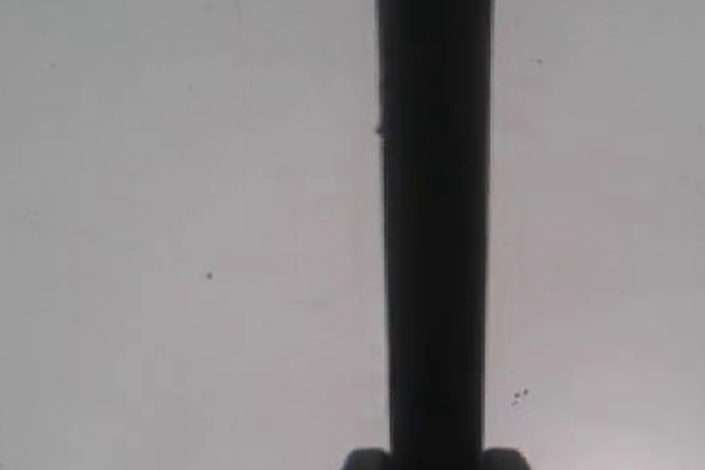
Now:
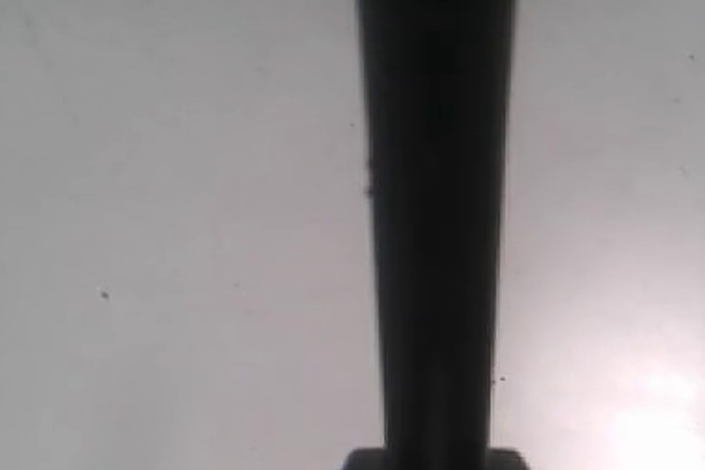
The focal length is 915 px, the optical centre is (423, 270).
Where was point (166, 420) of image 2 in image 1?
[219, 420]
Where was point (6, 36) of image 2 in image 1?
[219, 33]
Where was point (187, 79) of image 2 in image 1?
[344, 81]
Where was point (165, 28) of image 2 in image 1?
[340, 38]
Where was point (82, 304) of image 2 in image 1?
[188, 285]
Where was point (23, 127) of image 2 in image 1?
[202, 111]
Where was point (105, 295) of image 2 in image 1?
[210, 277]
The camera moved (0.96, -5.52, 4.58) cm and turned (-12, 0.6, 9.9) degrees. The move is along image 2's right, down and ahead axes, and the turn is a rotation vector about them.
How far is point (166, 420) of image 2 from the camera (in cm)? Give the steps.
Same point in image 1: (219, 420)
Lens distortion: small
Without the rotation = (219, 420) rotated by (12, -0.6, -9.9) degrees = (224, 261)
Disparity in y = 261 − 420 = -159 px
Pixels from centre = 261 − 270 = -9 px
Depth = (focal length × move down − pixels from centre × move ahead) ÷ disparity = (915 × (-5.52) − (-9) × 4.58) ÷ (-159) = (-5050.8 − (-41.22)) ÷ (-159) = -5009.58 ÷ (-159) = 31.5 cm
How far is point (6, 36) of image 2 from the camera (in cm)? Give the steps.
Same point in image 1: (219, 33)
Lens distortion: small
Without the rotation = (219, 33) rotated by (12, -0.6, -9.9) degrees = (135, -142)
Disparity in y = -142 − 36 = -178 px
Pixels from centre = -142 − 270 = -412 px
Depth = (focal length × move down − pixels from centre × move ahead) ÷ disparity = (915 × (-5.52) − (-412) × 4.58) ÷ (-178) = (-5050.8 − (-1886.96)) ÷ (-178) = -3163.84 ÷ (-178) = 17.8 cm
